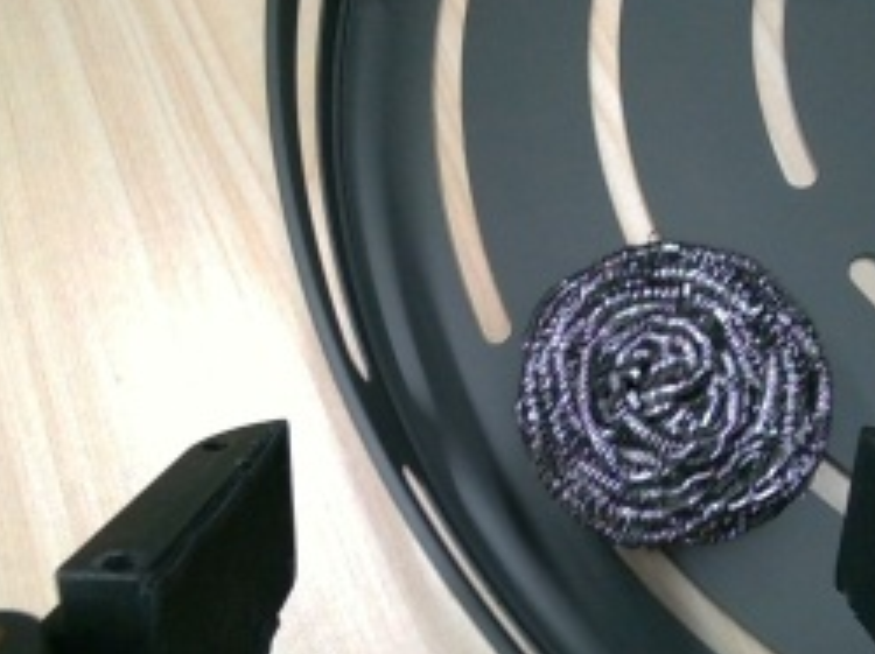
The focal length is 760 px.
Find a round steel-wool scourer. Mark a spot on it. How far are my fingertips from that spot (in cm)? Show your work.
Where the fingertips would meet: pixel (551, 467), depth ≈ 11.2 cm
Round steel-wool scourer: pixel (677, 396), depth ≈ 13.0 cm
Ahead = object depth − fingertip depth = 13.0 − 11.2 = 1.8 cm
Right of the fingertips ≈ 2.3 cm
Down from the fingertips ≈ -1.1 cm
Straight-line distance = √(ahead² + right² + down²) = √(1.8² + 2.3² + (-1.1)²) = 3.1 cm
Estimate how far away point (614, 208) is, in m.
0.181
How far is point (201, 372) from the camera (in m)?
0.191
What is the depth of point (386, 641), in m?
0.172
